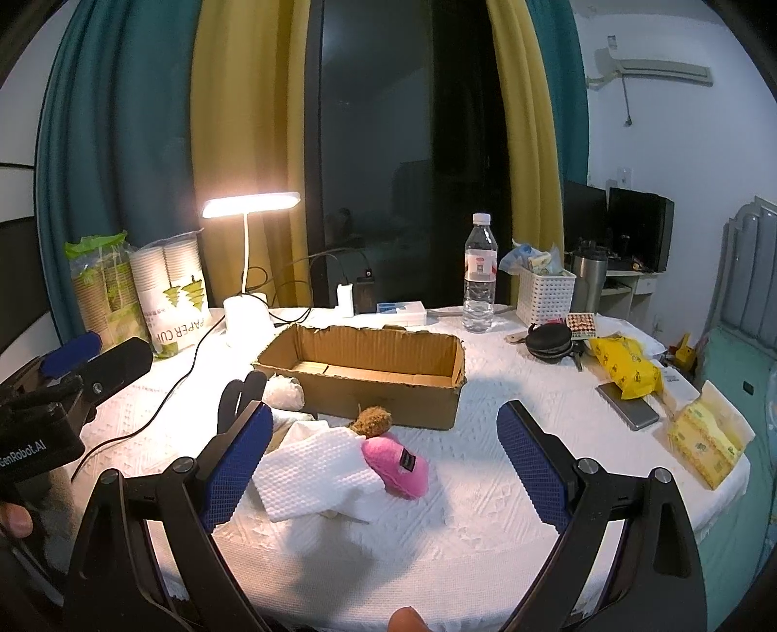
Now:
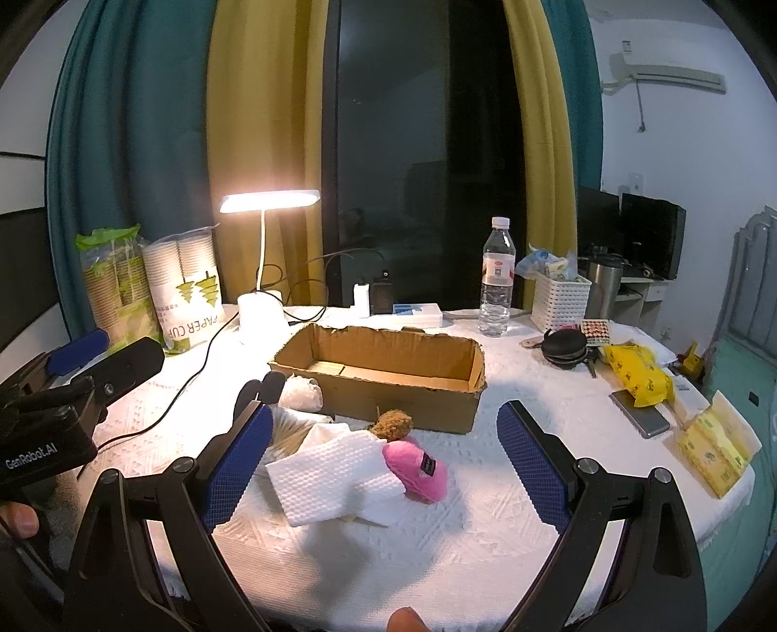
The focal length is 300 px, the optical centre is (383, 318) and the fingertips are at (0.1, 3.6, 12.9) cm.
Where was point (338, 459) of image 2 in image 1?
[316, 455]
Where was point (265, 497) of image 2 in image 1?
[249, 494]
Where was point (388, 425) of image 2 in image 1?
[367, 421]
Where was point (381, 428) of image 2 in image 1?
[361, 424]
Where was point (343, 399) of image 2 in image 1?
[325, 397]
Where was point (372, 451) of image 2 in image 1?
[350, 448]
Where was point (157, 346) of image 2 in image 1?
[145, 346]
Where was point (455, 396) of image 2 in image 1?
[435, 392]
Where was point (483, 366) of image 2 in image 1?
[463, 362]
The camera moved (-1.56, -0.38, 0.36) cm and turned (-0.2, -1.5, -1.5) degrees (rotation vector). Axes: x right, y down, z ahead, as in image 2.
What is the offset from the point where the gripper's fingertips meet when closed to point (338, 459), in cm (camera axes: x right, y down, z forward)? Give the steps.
Same point in image 1: (316, 455)
Lens distortion: too large to triangulate
Depth by eye ≈ 22.6 cm
Right of the camera ≈ -3.8 cm
Down from the camera ≈ 11.7 cm
From the fingertips = (right, down, depth) - fingertips = (-3.8, 11.7, 22.6) - (0.1, 3.6, 12.9) = (-3.9, 8.1, 9.7) cm
If I closed now, would that point be between the fingertips? no
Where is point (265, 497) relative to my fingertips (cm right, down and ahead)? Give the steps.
Same point in image 1: (249, 494)
Lens distortion: too large to triangulate
Depth by eye ≈ 24.4 cm
Right of the camera ≈ -11.8 cm
Down from the camera ≈ 17.9 cm
From the fingertips = (right, down, depth) - fingertips = (-11.8, 17.9, 24.4) - (0.1, 3.6, 12.9) = (-11.9, 14.3, 11.5) cm
If I closed now, would that point be between the fingertips? no
